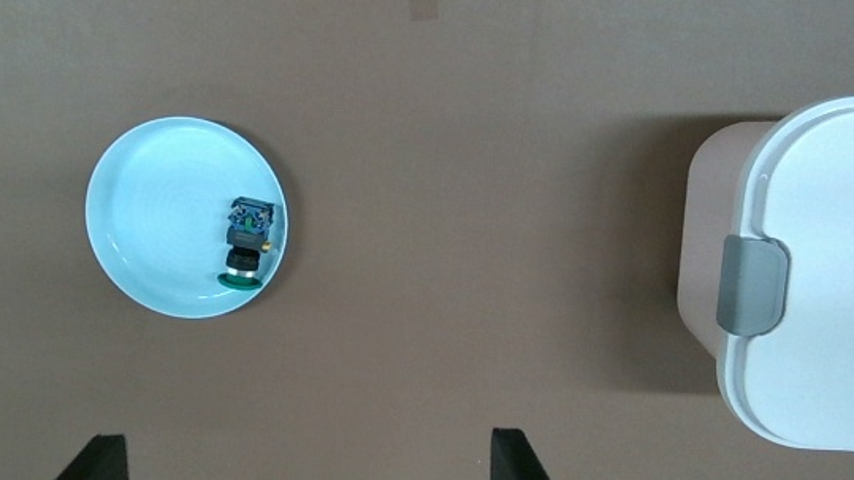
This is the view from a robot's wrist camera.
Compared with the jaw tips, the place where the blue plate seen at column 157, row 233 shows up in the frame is higher.
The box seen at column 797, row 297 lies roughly 36.7 cm from the fingertips.
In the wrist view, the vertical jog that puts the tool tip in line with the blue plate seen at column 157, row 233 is 0.4 cm up.
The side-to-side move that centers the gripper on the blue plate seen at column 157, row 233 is 17.0 cm left.
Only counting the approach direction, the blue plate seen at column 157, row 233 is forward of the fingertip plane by 40.6 cm.
